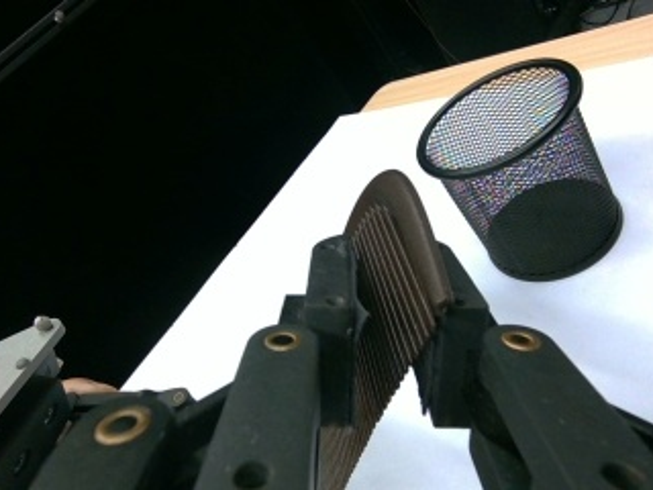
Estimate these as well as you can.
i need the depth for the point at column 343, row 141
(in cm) The point at column 343, row 141 sits 57.5 cm from the camera.
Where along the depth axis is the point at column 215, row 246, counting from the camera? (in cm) The camera is separated from the point at column 215, row 246 by 131.0 cm.
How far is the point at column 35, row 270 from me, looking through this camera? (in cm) The depth of the point at column 35, row 270 is 103.8 cm.
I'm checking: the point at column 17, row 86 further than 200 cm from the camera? no
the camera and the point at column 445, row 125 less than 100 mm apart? no
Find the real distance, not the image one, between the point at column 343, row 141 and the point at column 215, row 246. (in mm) The estimated distance from the point at column 215, row 246 to the point at column 343, row 141 is 824 mm.
